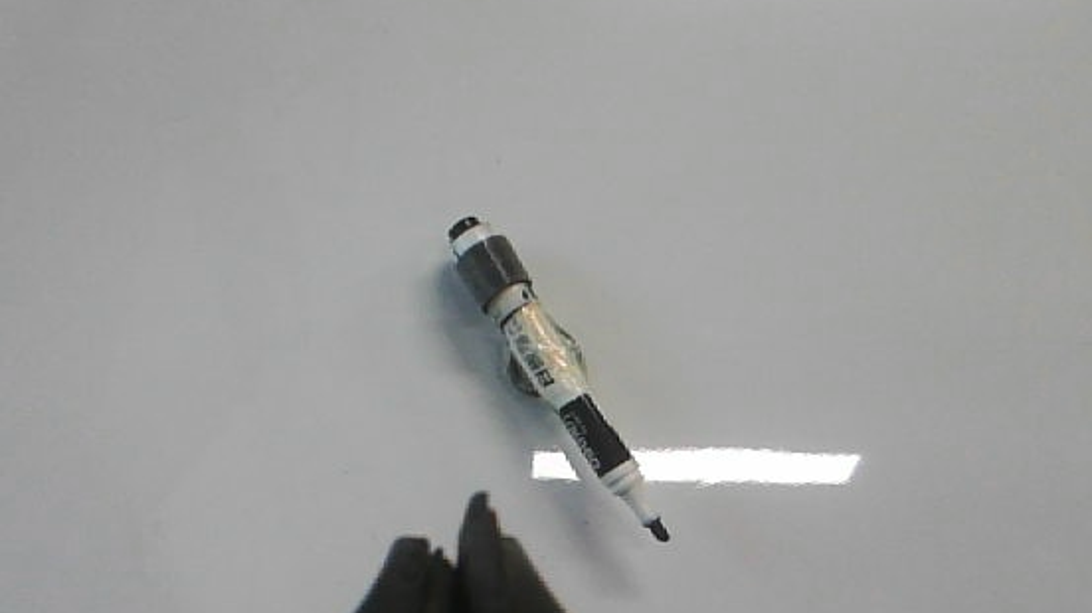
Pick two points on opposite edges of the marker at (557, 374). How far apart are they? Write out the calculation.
Real span ≈ 13.6 cm
Edge pixels: (461, 222), (663, 541)
Span in the image = √((663 − 461)² + (541 − 222)²) = 378 px
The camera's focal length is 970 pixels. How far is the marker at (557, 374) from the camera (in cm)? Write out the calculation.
Depth = focal length × real span / span in the image = 970 × 13.6 / 378 = 34.9 cm
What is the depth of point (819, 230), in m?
0.379
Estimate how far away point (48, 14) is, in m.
0.389
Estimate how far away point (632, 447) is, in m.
0.367
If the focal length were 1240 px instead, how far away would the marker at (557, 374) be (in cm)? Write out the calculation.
Depth = focal length × real span / span in the image = 1240 × 13.6 / 378 = 44.6 cm
